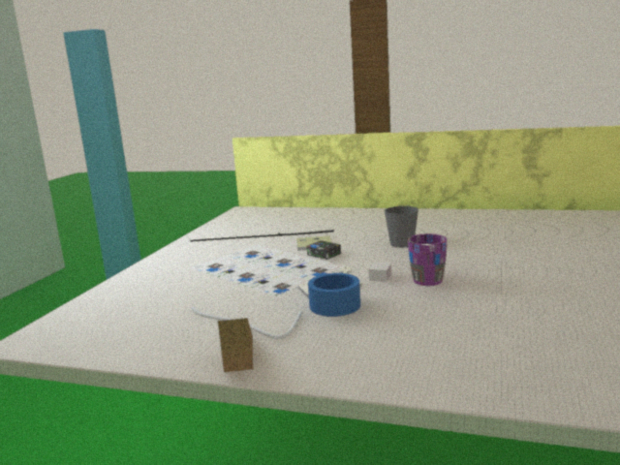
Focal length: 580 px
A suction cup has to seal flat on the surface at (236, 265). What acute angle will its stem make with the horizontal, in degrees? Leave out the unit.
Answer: 90
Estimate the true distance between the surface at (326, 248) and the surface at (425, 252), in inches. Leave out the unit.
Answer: 11.5
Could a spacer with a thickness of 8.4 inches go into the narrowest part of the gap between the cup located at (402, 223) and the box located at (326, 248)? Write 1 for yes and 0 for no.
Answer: 0
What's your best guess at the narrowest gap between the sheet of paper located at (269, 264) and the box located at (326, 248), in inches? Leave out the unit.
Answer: 0.3
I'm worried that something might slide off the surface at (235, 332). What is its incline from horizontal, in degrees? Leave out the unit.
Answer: 90
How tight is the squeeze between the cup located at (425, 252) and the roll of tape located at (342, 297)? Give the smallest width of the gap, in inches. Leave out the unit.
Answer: 5.1
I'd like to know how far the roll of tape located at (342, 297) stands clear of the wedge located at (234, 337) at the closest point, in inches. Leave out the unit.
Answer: 5.1
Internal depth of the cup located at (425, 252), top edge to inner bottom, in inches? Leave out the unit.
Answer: 3.2
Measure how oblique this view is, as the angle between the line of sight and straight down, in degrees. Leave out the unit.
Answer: 74
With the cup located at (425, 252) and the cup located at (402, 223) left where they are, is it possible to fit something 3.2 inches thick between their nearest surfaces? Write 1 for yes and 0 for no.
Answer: 1
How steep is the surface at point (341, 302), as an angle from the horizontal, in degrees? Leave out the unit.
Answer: 90
